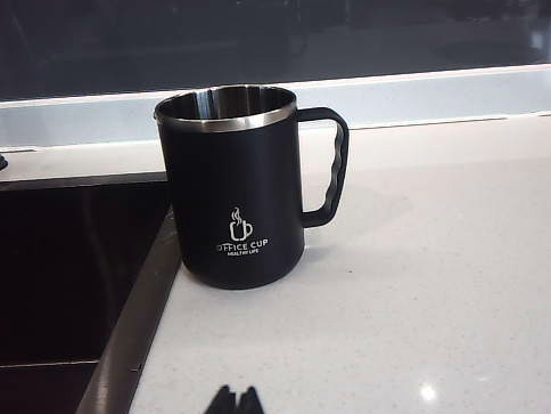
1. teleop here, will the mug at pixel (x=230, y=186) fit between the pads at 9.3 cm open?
No.
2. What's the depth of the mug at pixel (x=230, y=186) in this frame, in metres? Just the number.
0.289
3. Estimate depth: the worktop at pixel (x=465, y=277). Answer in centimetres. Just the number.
32.0
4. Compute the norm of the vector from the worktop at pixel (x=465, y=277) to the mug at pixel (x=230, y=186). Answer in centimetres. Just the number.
15.5
